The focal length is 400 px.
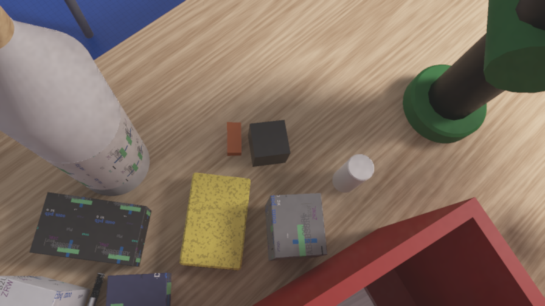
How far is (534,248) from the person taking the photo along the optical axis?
0.553 metres

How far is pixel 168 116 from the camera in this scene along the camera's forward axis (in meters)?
0.551

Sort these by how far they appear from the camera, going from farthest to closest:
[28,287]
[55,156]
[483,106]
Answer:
[483,106]
[28,287]
[55,156]

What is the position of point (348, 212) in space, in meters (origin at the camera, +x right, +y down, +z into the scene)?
(0.102, 0.080, 0.539)

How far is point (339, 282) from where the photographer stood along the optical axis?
297 mm

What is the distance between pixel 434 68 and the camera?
1.902 feet

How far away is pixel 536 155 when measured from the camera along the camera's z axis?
59.6 centimetres

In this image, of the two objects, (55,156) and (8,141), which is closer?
(55,156)

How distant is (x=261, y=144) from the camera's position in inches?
19.94

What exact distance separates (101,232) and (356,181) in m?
0.301

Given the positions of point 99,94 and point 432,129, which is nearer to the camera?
point 99,94

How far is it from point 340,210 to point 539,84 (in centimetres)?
26.6

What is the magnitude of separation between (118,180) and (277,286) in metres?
0.229

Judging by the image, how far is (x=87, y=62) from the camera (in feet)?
1.006

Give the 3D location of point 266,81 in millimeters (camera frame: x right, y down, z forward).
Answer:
(-8, -103, 583)

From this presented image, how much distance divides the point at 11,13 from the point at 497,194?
1468mm

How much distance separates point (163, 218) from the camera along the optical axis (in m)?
0.511
